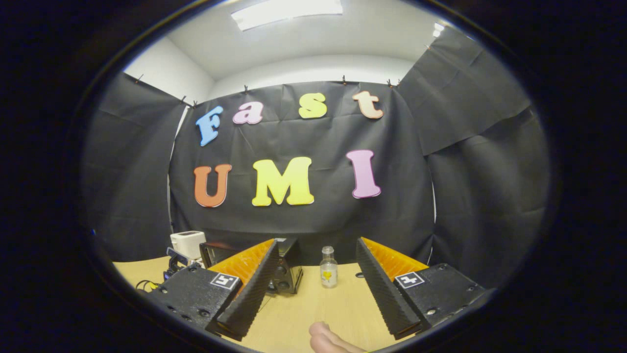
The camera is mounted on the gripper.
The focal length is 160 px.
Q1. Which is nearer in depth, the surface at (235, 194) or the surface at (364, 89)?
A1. The surface at (235, 194).

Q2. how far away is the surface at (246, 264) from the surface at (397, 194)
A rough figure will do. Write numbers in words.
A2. Ninety centimetres.

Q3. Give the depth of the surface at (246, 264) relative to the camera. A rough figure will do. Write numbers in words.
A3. Ten centimetres.

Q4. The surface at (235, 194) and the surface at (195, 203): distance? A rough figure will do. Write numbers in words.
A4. Thirty-six centimetres.

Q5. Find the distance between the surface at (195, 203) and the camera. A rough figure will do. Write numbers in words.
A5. Eighty-four centimetres.

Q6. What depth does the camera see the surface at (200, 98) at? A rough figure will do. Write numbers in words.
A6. One hundred forty-seven centimetres.

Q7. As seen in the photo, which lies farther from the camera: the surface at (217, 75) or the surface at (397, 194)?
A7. The surface at (217, 75).

